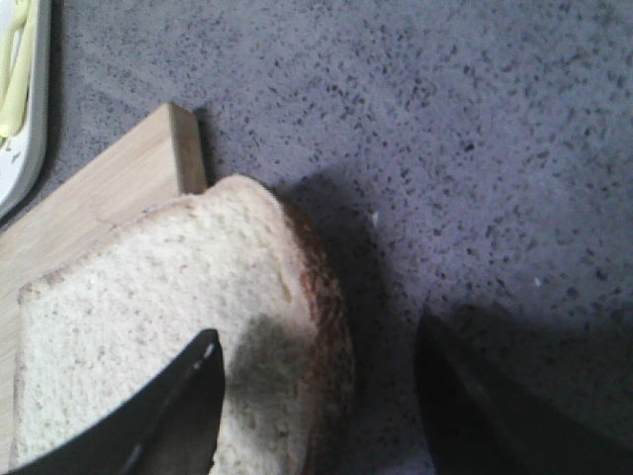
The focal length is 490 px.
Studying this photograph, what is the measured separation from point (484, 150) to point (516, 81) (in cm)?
2.2

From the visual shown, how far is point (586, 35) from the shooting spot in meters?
0.13

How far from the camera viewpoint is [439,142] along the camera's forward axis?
14.9cm

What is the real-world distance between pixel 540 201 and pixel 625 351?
4.0cm

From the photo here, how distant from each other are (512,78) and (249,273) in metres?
0.09

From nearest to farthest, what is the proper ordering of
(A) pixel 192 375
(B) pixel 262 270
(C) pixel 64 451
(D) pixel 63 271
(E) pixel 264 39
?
(C) pixel 64 451 → (A) pixel 192 375 → (B) pixel 262 270 → (D) pixel 63 271 → (E) pixel 264 39

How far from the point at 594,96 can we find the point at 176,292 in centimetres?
12.9

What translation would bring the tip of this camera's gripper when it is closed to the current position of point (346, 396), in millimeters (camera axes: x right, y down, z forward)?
(5, 11, 6)

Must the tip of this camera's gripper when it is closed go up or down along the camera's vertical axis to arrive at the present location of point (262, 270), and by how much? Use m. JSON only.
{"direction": "up", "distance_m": 0.020}

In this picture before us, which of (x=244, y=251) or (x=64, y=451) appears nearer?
(x=64, y=451)

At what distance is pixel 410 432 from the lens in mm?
130

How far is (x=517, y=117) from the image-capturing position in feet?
0.45

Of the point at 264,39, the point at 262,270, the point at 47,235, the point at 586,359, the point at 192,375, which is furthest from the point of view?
the point at 47,235

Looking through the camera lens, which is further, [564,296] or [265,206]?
[265,206]

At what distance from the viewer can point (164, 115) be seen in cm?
21.0

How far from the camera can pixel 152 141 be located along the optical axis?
0.688 feet

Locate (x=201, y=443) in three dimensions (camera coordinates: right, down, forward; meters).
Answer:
(-0.021, 0.040, 0.091)

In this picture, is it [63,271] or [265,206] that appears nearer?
[265,206]

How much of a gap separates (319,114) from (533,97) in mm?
74

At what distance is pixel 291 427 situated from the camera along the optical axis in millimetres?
115

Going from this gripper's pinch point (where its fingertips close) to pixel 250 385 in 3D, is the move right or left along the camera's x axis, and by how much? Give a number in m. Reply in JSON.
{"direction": "left", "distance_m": 0.019}

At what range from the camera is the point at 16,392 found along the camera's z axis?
186 millimetres

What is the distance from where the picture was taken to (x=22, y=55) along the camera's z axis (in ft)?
1.18

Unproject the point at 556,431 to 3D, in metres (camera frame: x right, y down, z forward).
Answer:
(0.034, 0.028, 0.068)

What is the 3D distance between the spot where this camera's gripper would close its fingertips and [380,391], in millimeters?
31

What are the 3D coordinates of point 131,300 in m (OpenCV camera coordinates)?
(-0.060, 0.024, 0.161)

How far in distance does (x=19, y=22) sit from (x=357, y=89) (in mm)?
340
